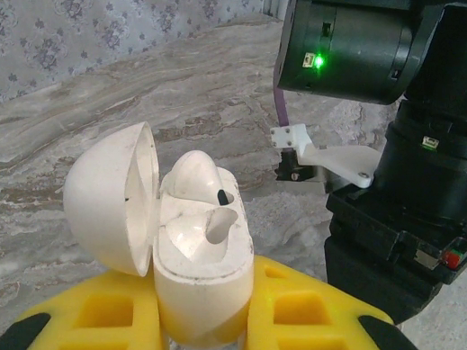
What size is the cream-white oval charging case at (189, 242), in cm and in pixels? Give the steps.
True span ≈ 4.6 cm
Edges: (94, 146), (247, 302)
Apparent span = sqrt((247 - 94)^2 + (302 - 146)^2) = 219 px
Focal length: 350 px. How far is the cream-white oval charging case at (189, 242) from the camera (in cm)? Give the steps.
Depth = focal length * true span / apparent span = 350 * 4.6 / 219 = 7.4 cm
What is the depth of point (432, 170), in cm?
17.8
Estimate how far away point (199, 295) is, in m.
0.062
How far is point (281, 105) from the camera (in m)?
0.255
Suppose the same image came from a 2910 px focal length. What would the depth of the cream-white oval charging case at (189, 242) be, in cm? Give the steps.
Depth = focal length * true span / apparent span = 2910 * 4.6 / 219 = 61.1 cm
